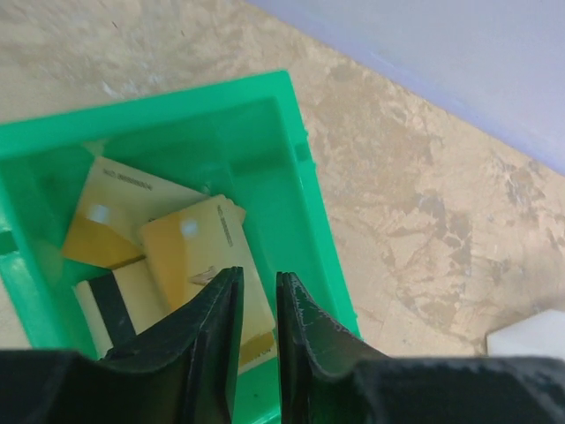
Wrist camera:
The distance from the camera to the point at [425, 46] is 0.255 meters.
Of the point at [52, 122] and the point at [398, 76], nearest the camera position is the point at [52, 122].
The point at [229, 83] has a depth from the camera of 0.145 meters.
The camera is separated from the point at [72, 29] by 0.188 meters.
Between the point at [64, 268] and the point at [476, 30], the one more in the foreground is the point at [64, 268].
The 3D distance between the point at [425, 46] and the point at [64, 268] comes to 0.254 meters.
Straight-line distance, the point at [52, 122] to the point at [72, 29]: 0.099 meters.
